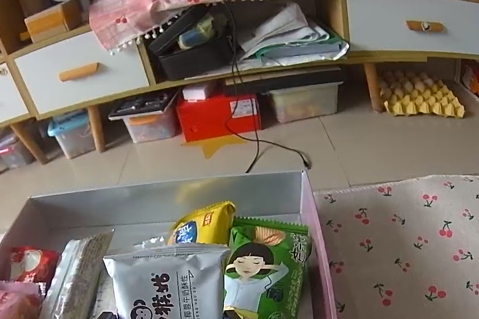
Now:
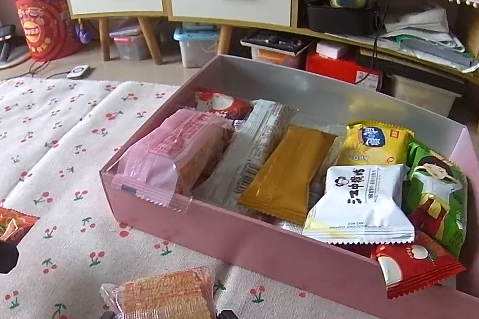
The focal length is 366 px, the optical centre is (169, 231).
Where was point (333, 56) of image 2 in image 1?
[202, 97]
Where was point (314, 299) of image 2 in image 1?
out of view
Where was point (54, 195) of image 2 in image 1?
out of view
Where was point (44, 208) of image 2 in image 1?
out of view
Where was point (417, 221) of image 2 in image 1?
out of view
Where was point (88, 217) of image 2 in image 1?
out of view
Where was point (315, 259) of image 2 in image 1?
out of view
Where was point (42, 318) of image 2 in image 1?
out of view
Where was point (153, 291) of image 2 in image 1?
out of view
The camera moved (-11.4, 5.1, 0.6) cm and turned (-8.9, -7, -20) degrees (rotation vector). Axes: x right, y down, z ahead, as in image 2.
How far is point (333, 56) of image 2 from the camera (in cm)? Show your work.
Same point in image 1: (202, 97)
Lens distortion: too large to triangulate
Depth by eye ~ 86.2 cm
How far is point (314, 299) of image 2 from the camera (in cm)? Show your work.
Same point in image 1: out of view, so can't triangulate
Depth by eye ~ 20.2 cm
